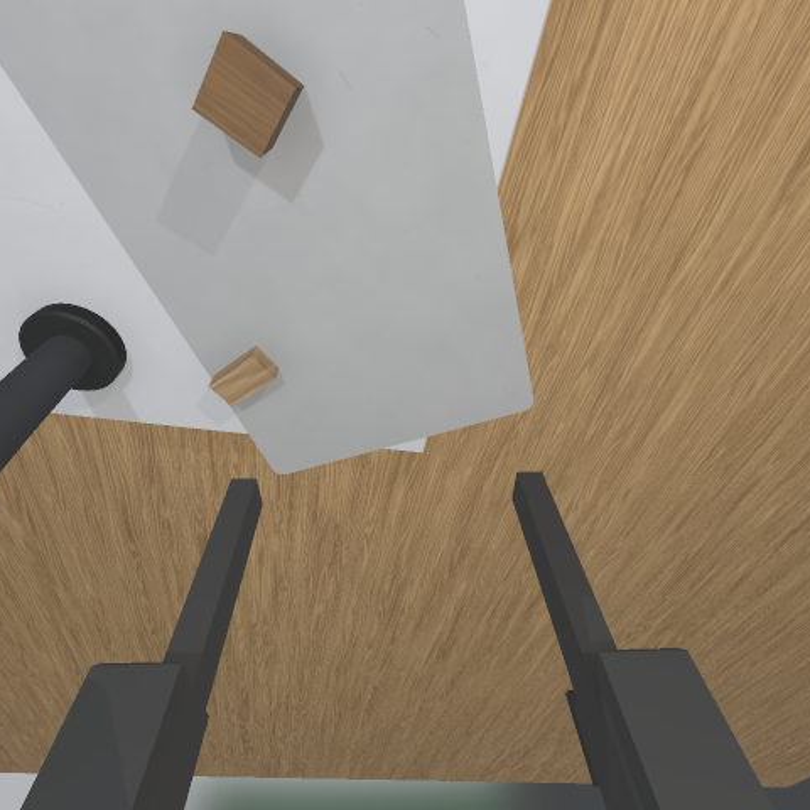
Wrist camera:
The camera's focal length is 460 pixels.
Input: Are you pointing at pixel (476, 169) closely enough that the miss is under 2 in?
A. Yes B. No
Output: B
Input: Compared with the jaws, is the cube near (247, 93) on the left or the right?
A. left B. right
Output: A
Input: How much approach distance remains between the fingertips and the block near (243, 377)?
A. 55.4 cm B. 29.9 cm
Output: B
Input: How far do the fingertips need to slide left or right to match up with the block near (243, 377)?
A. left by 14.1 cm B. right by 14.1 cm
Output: A
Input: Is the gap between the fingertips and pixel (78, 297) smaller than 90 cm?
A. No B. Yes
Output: B
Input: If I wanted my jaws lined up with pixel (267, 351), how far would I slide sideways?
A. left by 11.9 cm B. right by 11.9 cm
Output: A
